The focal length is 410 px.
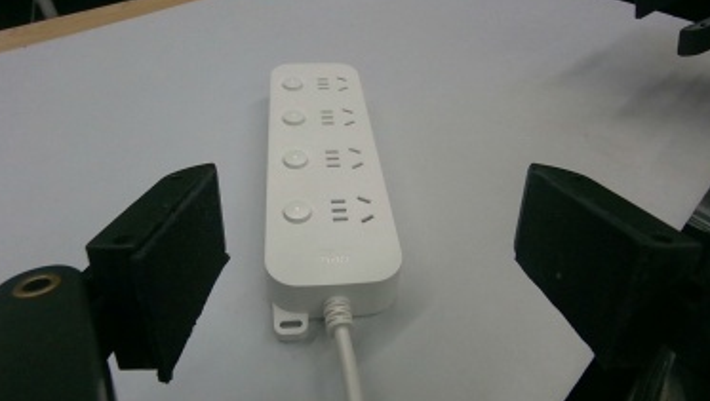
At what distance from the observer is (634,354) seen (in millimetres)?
80

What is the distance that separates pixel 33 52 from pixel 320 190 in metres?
0.349

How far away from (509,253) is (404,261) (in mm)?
63

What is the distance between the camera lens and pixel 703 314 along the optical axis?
69mm

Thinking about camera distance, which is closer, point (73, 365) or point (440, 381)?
point (73, 365)

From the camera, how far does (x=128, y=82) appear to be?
1.153 feet

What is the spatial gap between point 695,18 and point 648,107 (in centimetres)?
24.5

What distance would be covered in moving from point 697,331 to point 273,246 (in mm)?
164

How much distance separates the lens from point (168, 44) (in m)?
0.404

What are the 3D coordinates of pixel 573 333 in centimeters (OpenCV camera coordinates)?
(11.2, 6.8, 21.3)

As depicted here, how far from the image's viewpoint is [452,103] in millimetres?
358

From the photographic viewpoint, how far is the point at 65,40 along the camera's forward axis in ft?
1.310

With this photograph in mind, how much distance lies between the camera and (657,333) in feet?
0.257

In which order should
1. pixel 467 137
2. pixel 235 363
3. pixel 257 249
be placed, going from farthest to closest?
pixel 467 137 → pixel 257 249 → pixel 235 363

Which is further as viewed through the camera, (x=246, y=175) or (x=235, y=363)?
(x=246, y=175)

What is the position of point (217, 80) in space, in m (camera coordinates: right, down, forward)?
(-0.121, -0.105, 0.361)

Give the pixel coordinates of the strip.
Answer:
(330, 183)

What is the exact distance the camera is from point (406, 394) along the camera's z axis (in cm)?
18.6
